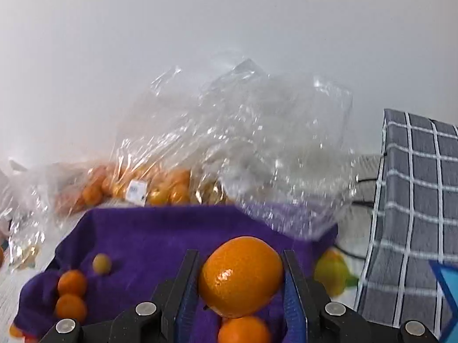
What's the minimum gripper opening that fits around the round orange near (241, 277)?
[a] 3.0 cm [b] 0.7 cm [c] 1.4 cm [d] 6.5 cm
a

What distance separates the round orange near (241, 277) from the camera?
[a] 6.8 cm [b] 10.0 cm
b

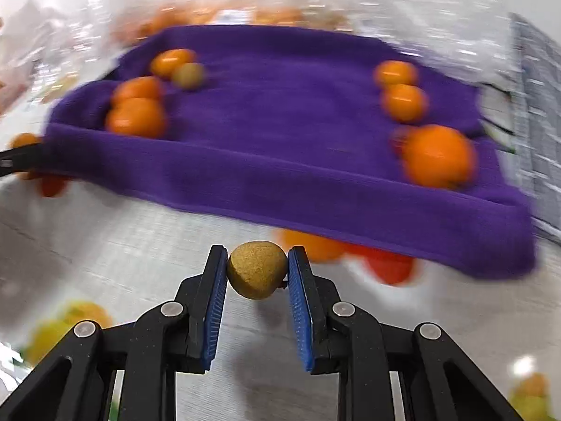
What's the minimum gripper opening that fits around the small yellow-green fruit near (258, 264)?
2.5 cm.

What distance separates the small yellow-green fruit near (258, 264) from the camera?
[a] 50.2 cm [b] 30.0 cm [c] 10.8 cm [d] 18.0 cm
c

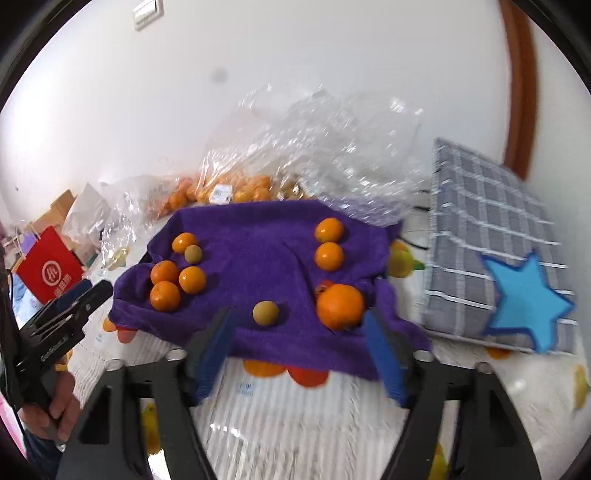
What's the minimum gripper opening that fits around the large orange near (339, 305)?
[a] 2.6 cm [b] 6.9 cm [c] 11.1 cm [d] 4.2 cm
d

What distance separates the large orange near (339, 305) from the camera?
[a] 18.5 cm [b] 10.9 cm
a

